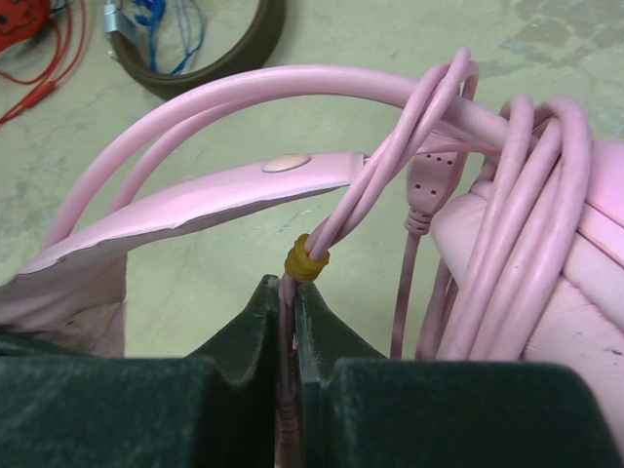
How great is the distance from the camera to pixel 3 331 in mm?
110

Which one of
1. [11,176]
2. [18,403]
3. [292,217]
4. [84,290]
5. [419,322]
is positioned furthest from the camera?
[11,176]

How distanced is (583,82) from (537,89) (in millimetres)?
25

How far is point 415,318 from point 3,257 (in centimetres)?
37.1

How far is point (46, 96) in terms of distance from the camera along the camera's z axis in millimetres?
405

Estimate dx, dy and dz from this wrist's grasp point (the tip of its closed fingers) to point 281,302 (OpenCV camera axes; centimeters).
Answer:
(0.0, 0.1, -3.3)

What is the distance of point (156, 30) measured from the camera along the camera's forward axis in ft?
1.24

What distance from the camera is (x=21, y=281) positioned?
10.3 centimetres

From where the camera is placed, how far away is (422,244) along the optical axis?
27.0 cm

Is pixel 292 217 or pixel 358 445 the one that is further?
pixel 292 217

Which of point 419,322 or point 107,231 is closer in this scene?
point 107,231

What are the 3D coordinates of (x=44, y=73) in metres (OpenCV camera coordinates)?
(-0.268, -0.161, 0.410)

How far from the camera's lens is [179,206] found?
0.322ft

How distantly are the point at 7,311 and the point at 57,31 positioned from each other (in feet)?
1.39

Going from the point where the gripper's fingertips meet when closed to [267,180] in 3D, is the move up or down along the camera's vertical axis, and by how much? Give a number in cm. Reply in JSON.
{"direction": "up", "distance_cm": 3.0}

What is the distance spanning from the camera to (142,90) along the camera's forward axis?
368 millimetres

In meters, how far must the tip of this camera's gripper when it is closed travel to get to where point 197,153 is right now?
0.22

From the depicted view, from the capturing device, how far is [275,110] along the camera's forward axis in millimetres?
323

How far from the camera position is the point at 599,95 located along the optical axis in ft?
0.85

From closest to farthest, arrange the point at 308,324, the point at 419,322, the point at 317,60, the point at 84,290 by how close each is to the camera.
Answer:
the point at 308,324, the point at 84,290, the point at 419,322, the point at 317,60

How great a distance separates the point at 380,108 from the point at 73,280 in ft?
0.79

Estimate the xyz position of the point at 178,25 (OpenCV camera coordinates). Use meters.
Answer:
(-0.118, -0.185, 0.372)

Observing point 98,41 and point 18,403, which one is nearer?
point 18,403

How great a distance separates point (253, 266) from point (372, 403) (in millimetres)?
273

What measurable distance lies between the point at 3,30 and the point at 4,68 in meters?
0.06

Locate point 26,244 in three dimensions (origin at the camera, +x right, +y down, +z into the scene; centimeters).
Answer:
(-26.1, 0.9, 37.2)

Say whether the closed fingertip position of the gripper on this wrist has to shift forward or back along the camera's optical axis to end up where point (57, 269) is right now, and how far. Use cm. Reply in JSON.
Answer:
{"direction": "back", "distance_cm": 4.5}
